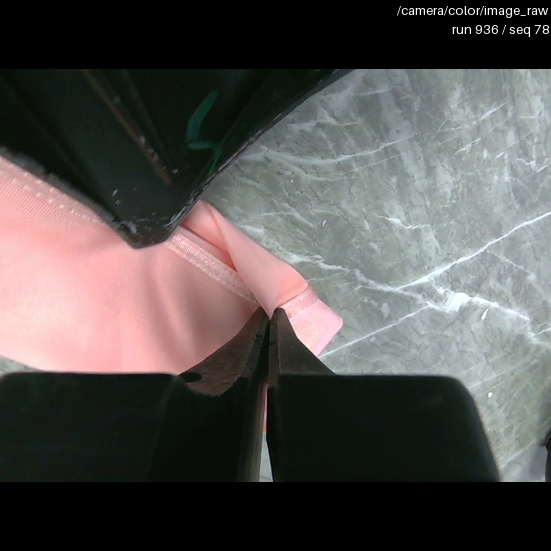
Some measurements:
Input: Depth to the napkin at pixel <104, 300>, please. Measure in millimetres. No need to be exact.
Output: approx. 129 millimeters
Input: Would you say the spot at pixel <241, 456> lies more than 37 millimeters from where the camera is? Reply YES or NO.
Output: YES
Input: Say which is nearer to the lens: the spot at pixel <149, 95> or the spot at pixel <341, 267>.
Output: the spot at pixel <149, 95>
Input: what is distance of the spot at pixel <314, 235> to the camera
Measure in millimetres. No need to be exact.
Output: approx. 159 millimeters
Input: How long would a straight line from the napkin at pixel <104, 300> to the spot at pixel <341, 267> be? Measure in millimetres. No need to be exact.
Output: approx. 107 millimeters
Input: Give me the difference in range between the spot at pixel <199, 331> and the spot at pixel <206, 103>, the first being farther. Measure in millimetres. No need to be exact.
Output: approx. 73 millimeters
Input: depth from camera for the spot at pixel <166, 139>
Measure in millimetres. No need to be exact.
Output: approx. 81 millimeters
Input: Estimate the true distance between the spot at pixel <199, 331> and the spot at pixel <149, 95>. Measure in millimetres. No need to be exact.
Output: approx. 101 millimeters
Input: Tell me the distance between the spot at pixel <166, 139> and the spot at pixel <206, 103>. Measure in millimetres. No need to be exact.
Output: approx. 14 millimeters
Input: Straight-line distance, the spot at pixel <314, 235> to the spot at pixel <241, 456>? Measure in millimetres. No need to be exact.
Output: approx. 111 millimeters
